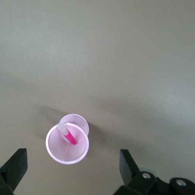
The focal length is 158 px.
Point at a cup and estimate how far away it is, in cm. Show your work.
Location: (74, 154)
Edges: (52, 158), (87, 123)
Span in pixels = √((87 - 52)² + (158 - 123)²) = 49 px
Actual span ≈ 11.8 cm
Depth = focal length · actual span / span in pixels = 158 · 11.8 / 49 = 38.0 cm
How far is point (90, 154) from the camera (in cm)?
42.3
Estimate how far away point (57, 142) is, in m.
0.386
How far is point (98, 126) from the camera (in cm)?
41.1
